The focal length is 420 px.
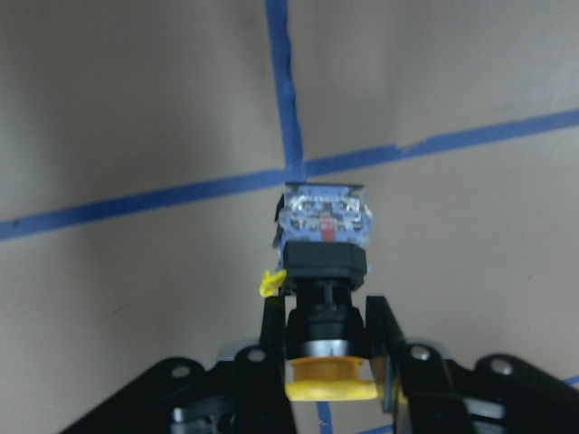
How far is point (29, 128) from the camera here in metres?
0.189

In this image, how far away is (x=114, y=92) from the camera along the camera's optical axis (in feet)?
0.617

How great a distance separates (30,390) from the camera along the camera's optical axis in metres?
0.259

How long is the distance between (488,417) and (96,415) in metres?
0.088

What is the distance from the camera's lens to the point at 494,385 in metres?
0.099

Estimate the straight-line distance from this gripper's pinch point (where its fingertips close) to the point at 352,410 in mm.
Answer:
196

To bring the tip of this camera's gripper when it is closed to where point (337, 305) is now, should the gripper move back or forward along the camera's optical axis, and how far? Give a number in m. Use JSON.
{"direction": "back", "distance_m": 0.021}

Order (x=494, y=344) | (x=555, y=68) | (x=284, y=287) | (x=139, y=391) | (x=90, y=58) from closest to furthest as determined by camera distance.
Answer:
(x=139, y=391) < (x=284, y=287) < (x=90, y=58) < (x=555, y=68) < (x=494, y=344)

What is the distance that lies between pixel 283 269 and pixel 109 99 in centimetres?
11.5

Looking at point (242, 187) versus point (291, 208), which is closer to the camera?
point (291, 208)

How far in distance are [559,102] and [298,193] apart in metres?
0.166

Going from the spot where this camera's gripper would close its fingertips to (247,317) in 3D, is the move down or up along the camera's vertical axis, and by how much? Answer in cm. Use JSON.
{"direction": "down", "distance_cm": 2.4}

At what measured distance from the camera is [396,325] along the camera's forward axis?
5.08 inches

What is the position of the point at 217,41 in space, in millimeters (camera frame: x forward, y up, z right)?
(185, 76, -34)

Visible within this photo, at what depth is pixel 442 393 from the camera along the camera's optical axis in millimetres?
89

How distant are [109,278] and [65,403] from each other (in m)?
0.104

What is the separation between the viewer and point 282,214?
151 mm

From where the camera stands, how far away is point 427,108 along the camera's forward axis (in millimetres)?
215

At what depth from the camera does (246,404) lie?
84 millimetres

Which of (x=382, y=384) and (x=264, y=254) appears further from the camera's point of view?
(x=264, y=254)

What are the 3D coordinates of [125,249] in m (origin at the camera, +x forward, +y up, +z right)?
(0.224, -0.018, -0.090)

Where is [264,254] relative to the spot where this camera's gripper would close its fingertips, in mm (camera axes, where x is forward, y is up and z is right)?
(80, 16, -29)

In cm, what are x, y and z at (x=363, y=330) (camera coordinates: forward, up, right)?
(14.0, -3.8, 2.2)

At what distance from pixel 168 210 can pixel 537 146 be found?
205mm

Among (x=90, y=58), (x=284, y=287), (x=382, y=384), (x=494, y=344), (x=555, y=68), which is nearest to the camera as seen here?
(x=382, y=384)

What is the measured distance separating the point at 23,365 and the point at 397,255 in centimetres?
23.2

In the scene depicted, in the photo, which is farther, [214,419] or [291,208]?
[291,208]
